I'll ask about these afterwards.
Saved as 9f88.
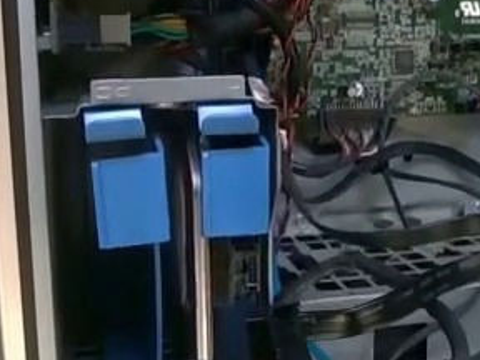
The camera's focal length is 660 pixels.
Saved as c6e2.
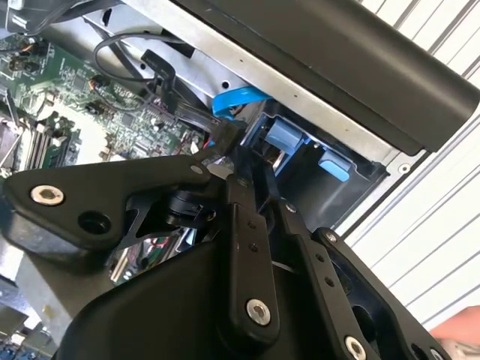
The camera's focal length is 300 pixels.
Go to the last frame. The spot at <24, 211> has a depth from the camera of 64 mm.
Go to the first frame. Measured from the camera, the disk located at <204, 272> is 203 mm away.
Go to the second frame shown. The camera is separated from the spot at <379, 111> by 129 mm.
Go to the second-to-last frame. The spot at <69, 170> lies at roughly 188 mm from the camera.
